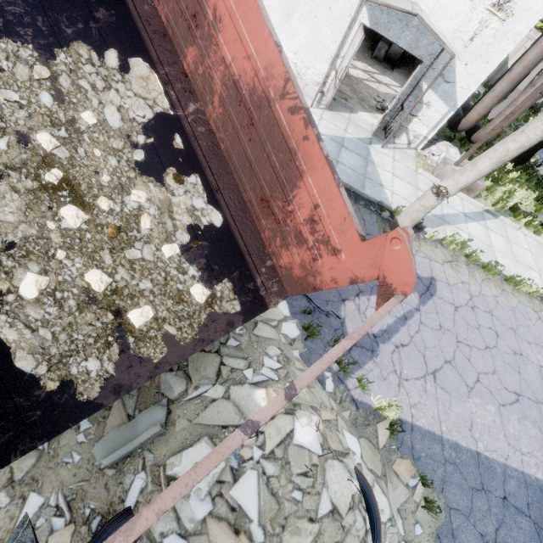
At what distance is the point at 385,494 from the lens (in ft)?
12.3

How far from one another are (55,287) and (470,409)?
709 cm

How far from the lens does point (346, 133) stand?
9484 mm

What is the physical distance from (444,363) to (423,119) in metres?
9.01

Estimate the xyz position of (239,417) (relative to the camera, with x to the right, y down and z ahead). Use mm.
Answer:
(-386, 1765, 3293)

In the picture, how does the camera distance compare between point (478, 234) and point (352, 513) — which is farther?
point (478, 234)

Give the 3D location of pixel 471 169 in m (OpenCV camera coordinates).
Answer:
(4.25, -2.17, 5.77)

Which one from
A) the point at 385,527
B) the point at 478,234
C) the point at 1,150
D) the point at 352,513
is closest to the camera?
the point at 1,150

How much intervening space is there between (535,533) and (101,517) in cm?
678

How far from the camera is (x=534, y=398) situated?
6227 mm

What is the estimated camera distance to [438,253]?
779cm

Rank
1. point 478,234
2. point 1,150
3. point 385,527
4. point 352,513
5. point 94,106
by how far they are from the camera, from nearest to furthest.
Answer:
point 1,150 → point 94,106 → point 352,513 → point 385,527 → point 478,234

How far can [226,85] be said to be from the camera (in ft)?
9.56

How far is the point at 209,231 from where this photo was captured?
312cm

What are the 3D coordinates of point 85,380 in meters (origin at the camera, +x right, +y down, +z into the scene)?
(-1.54, 0.90, 2.25)

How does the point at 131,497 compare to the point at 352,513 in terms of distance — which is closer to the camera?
the point at 131,497

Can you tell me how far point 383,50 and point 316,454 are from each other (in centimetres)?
1853

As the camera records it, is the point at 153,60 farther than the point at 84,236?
Yes

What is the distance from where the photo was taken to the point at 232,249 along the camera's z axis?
3232 millimetres

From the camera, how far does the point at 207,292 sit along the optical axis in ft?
9.49

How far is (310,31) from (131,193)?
1012 cm

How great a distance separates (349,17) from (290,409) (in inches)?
445

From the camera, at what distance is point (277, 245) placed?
3.31 metres
